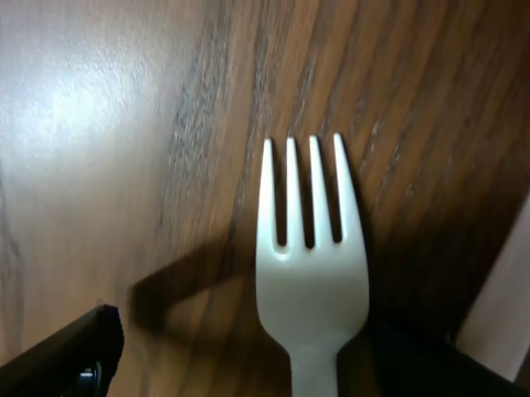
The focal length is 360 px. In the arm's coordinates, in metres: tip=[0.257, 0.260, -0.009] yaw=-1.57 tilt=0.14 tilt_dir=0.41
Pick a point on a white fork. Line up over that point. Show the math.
White fork: at (314, 265)
Going straight down, the gripper lands at: (238, 318)
Error right in the image: about 0.019 m
Error up in the image: about 0.020 m
Image right, in the arm's axes = (cos(yaw), sin(yaw)) = (cos(-1.57), sin(-1.57)) = (0.001, -1.000)
Image up, in the arm's axes = (-sin(yaw), cos(yaw)) = (1.000, 0.001)
Move = error right * image right + error up * image up = 0.019 * (0.001, -1.000) + 0.020 * (1.000, 0.001) = (0.020, -0.019) m
Target = tip + move = (0.257, 0.260) + (0.020, -0.019) = (0.277, 0.241) m
Distance to move = sqrt(0.020^2 + (-0.019)^2) = 0.028 m
Lined up already (within 0.02 m)? 0.028 >= 0.02, so no
